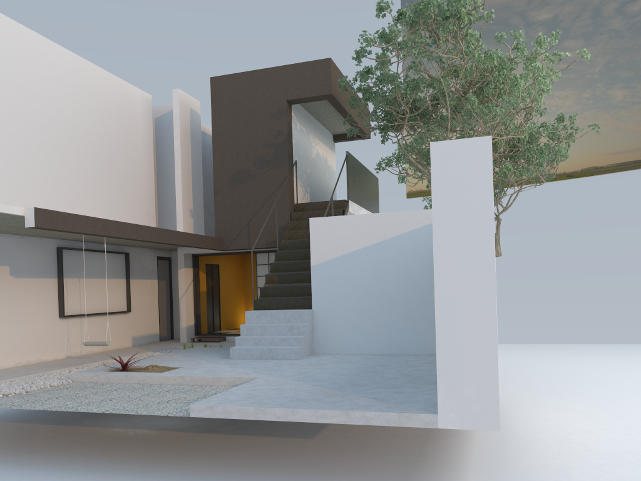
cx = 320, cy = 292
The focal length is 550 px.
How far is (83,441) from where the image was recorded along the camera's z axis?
695cm

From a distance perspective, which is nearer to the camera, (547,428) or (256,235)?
(547,428)

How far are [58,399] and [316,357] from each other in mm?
3756

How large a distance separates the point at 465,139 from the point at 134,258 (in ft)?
30.8

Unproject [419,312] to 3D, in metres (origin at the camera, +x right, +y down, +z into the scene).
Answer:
(1.53, 0.31, 8.60)

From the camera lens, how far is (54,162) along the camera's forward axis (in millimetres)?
10058

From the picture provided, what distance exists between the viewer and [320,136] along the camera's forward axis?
13.7 meters

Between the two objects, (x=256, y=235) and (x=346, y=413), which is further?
(x=256, y=235)

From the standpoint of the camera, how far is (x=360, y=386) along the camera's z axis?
600 cm

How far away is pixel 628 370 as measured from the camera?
11.1 m

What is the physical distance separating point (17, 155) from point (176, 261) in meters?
4.85

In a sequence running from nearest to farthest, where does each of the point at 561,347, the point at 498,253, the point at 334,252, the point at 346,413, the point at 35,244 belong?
the point at 346,413, the point at 334,252, the point at 35,244, the point at 561,347, the point at 498,253

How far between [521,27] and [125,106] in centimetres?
1580

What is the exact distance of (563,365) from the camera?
39.5 feet

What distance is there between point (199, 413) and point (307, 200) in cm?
812

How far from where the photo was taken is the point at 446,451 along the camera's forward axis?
6.07m

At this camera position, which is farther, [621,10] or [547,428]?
[621,10]

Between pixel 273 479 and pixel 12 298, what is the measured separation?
6215 millimetres

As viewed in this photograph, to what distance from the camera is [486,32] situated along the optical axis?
2145 centimetres

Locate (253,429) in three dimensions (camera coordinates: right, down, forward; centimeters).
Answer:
(-88, 180, 729)

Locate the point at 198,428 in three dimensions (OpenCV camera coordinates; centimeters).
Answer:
(-164, 182, 742)

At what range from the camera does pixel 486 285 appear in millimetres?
4434

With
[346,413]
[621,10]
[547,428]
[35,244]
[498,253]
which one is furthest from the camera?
[621,10]
